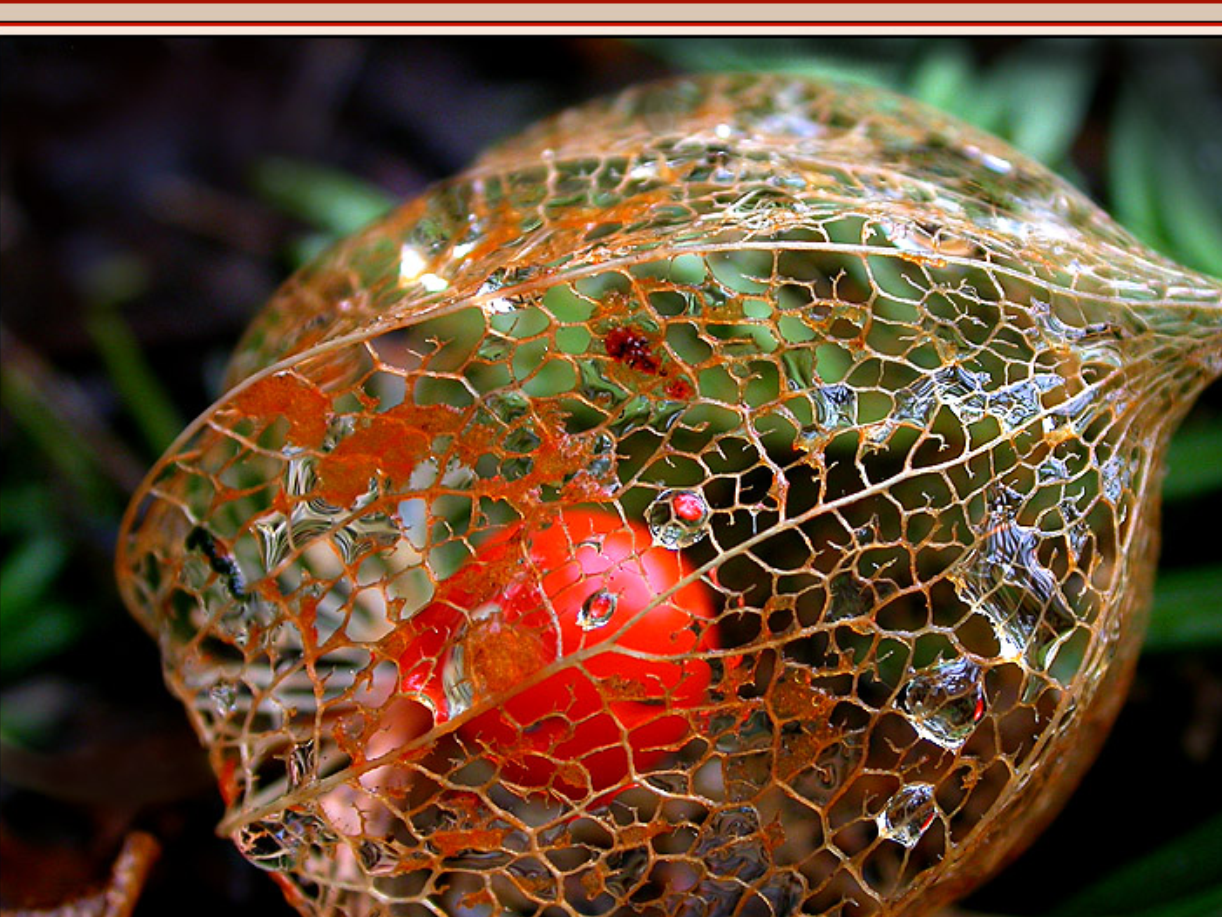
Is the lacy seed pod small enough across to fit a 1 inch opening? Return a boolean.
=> false
